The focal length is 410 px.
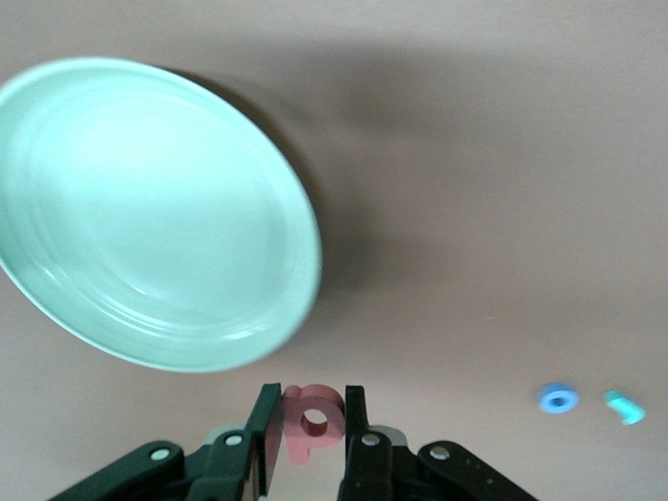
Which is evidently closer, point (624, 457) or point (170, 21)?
point (170, 21)

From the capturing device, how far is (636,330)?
266mm

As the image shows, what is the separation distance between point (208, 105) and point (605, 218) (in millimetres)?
225

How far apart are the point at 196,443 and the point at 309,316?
18.6cm

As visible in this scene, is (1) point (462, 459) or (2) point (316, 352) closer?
(1) point (462, 459)

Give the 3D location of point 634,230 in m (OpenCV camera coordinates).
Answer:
(0.171, -0.014, 0.231)

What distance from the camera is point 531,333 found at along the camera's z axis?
10.78 inches

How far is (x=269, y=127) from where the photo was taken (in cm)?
21.8

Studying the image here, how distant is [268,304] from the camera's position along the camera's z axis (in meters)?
0.26

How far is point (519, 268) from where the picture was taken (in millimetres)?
250

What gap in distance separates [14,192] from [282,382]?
215 millimetres

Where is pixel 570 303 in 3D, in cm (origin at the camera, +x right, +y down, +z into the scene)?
(15.1, 3.1, 25.9)

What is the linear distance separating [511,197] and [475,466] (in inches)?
6.45

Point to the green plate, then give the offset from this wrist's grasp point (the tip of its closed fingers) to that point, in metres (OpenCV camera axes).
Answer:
[158, 208], offset (-0.097, -0.090, 0.078)

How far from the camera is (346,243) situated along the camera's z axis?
250 millimetres

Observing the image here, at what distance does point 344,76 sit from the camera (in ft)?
0.66

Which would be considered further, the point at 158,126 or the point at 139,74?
the point at 158,126

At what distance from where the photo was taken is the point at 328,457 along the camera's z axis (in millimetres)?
359
